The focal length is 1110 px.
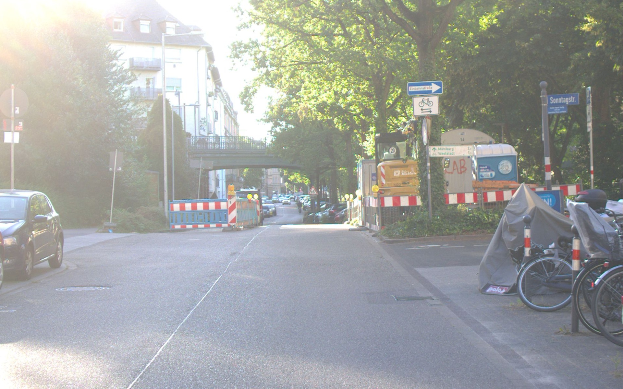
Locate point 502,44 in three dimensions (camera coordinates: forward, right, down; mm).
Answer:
(43057, 7476, -5638)

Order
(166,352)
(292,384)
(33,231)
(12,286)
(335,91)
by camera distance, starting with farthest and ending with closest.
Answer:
1. (335,91)
2. (33,231)
3. (12,286)
4. (166,352)
5. (292,384)

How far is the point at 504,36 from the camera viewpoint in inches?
1538

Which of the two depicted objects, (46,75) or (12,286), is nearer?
(12,286)

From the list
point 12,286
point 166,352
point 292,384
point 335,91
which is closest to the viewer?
point 292,384

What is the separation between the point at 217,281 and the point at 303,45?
2702cm

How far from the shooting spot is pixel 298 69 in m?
42.2

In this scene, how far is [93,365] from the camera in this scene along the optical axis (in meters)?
9.26

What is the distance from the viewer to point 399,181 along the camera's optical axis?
31.3 metres

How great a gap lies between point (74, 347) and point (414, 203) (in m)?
18.0

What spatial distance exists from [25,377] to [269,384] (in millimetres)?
2011

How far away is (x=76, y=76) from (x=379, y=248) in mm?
21625

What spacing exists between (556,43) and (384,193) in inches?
527

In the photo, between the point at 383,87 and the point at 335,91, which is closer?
the point at 383,87

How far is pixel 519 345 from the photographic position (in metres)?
10.2

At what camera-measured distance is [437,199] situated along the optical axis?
2572 cm

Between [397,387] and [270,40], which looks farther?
[270,40]

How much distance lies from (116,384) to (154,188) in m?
44.4

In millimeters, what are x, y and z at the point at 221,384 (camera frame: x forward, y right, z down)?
(8370, -664, 1449)

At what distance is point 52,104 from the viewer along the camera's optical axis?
145 feet

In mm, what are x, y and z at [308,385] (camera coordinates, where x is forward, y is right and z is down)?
(8268, -7, 1439)

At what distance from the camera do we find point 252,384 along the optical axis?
830cm

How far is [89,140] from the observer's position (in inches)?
1729
